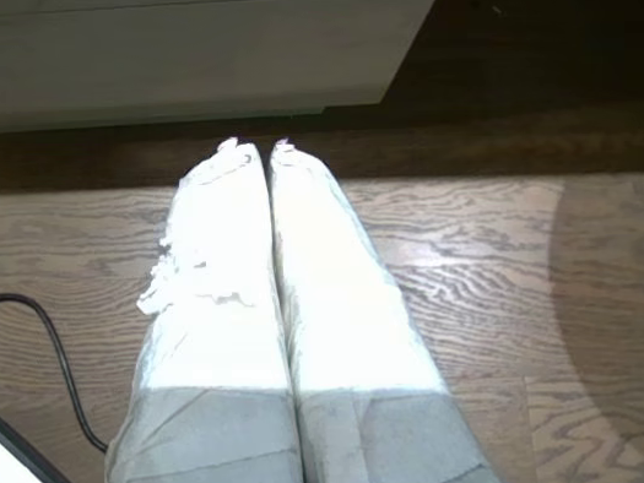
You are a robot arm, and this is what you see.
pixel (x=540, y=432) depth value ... 92.3 cm
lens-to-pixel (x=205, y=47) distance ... 70.9 cm
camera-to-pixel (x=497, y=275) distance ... 95.3 cm
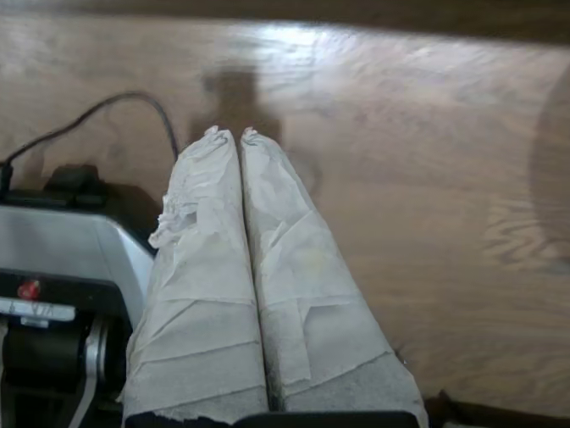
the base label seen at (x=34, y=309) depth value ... 72.2 cm
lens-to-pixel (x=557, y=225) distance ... 95.0 cm
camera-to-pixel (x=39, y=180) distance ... 92.2 cm
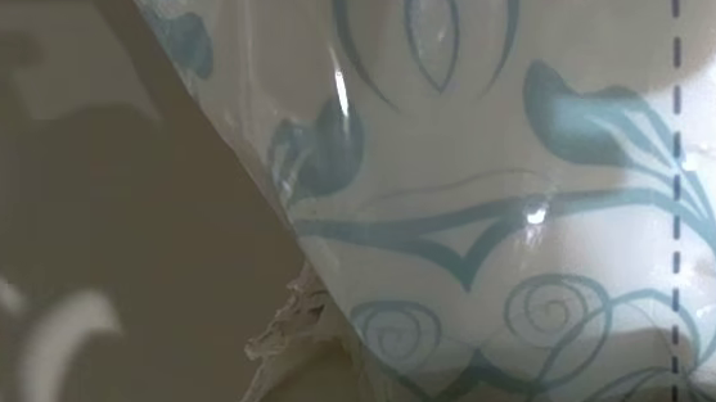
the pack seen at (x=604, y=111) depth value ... 6.0 cm
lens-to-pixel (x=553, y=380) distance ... 7.0 cm
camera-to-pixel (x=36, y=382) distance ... 16.3 cm
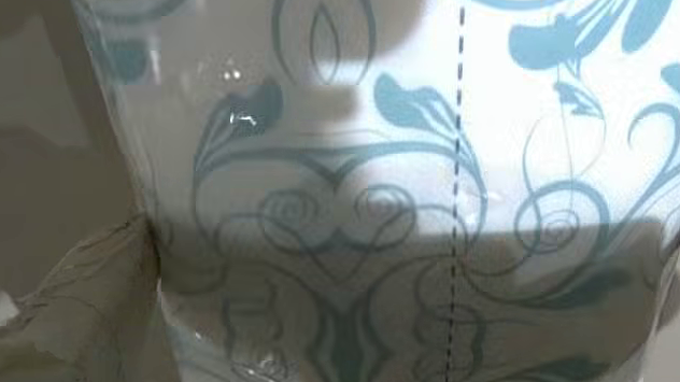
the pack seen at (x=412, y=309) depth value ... 10.2 cm
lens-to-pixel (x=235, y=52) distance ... 8.2 cm
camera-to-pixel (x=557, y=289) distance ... 10.1 cm
